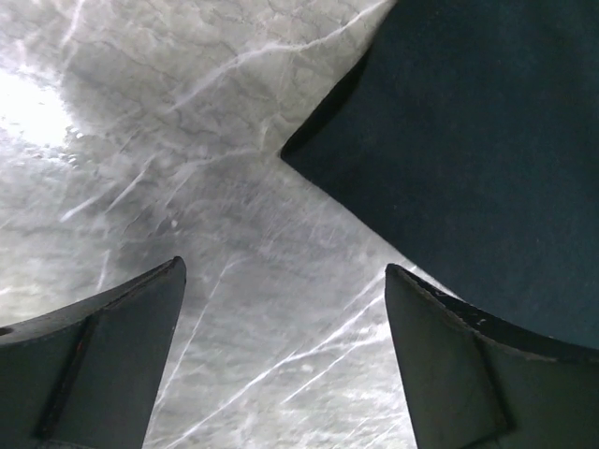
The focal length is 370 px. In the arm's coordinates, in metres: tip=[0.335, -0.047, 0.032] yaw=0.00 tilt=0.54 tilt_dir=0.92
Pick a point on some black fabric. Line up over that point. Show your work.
Black fabric: pixel (456, 140)
Where the gripper would land: (270, 247)
Error right in the picture: about 0.086 m
Error up in the picture: about 0.044 m
Picture right, in the arm's axes = (cos(yaw), sin(yaw)) = (cos(0.00), sin(0.00)) = (1.000, 0.000)
Picture up, in the arm's axes = (-sin(yaw), cos(yaw)) = (0.000, 1.000)
Move = error right * picture right + error up * picture up = 0.086 * (1.000, 0.000) + 0.044 * (0.000, 1.000) = (0.086, 0.044) m
Target = tip + move = (0.335, -0.047) + (0.086, 0.044) = (0.421, -0.003) m
Length of the move = sqrt(0.086^2 + 0.044^2) = 0.097 m
Lined up to begin with (within 0.02 m)? 0.097 >= 0.02, so no
